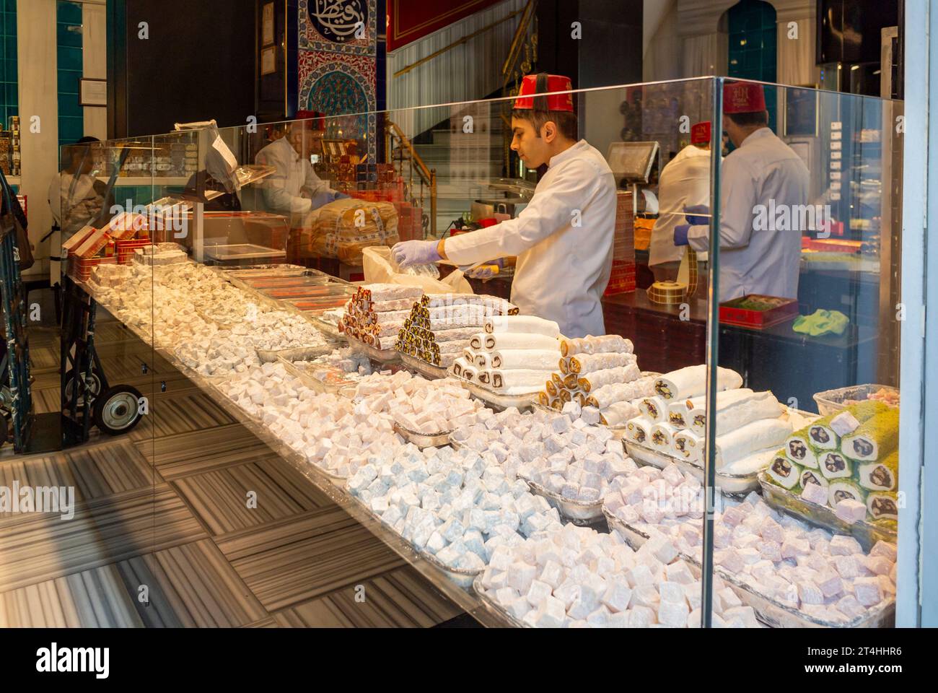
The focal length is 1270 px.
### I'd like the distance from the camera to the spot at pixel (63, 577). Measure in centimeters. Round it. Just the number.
381

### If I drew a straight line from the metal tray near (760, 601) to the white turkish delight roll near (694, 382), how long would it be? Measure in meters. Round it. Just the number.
0.35

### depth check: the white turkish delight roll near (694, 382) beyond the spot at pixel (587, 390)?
no

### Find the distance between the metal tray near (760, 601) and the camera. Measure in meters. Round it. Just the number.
1.96

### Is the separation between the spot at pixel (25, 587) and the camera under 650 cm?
yes

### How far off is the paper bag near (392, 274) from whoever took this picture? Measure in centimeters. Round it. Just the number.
313

